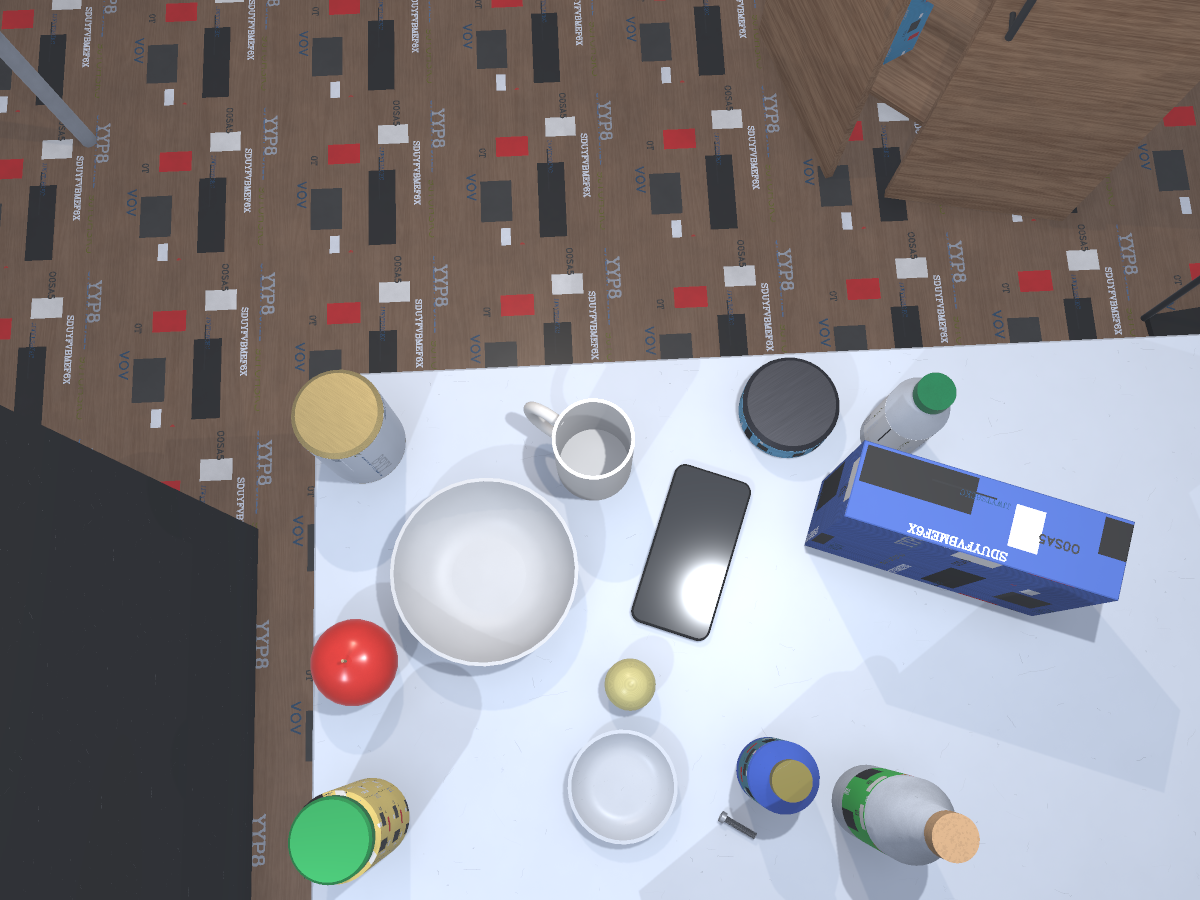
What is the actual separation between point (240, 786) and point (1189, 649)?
1375 millimetres

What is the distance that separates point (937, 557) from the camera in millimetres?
833

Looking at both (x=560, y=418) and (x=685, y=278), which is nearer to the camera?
(x=560, y=418)

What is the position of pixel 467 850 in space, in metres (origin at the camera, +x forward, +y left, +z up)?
(0.900, 0.109, -0.331)

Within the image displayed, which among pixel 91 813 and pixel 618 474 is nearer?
pixel 618 474

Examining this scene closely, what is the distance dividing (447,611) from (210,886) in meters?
0.908

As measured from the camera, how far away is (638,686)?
0.888 metres

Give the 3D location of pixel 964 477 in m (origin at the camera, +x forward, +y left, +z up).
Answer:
(0.802, -0.268, -0.020)

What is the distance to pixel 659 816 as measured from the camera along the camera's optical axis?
89.3cm

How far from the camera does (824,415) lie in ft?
3.098

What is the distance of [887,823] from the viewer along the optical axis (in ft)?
2.479

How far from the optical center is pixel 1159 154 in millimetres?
2024

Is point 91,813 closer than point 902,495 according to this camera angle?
No

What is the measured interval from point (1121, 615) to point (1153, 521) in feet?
0.295

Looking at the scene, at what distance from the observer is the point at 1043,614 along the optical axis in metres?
0.942

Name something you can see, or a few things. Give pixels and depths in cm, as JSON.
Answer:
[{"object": "box", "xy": [969, 533], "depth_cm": 79.3}, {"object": "bolt", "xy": [736, 825], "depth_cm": 89.8}]

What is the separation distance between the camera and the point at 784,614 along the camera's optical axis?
942 mm

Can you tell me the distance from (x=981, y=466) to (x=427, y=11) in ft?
5.122
